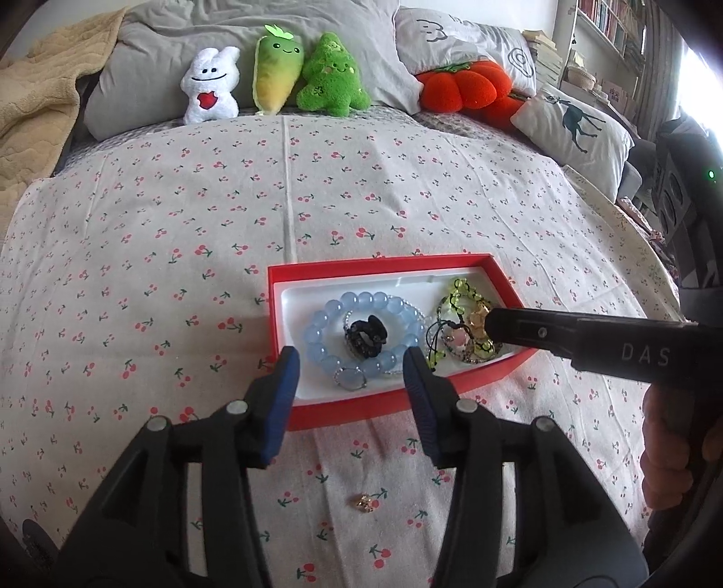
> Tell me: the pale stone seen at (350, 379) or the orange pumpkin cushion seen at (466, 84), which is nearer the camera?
the pale stone
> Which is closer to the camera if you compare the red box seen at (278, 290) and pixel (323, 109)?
the red box seen at (278, 290)
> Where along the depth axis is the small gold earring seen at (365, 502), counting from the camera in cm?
13.0 cm
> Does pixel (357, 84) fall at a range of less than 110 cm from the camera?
yes
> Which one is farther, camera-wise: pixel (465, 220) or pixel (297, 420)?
pixel (465, 220)
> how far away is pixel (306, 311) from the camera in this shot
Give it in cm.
17.1 cm
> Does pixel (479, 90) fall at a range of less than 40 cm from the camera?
no
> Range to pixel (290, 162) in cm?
32.6 cm
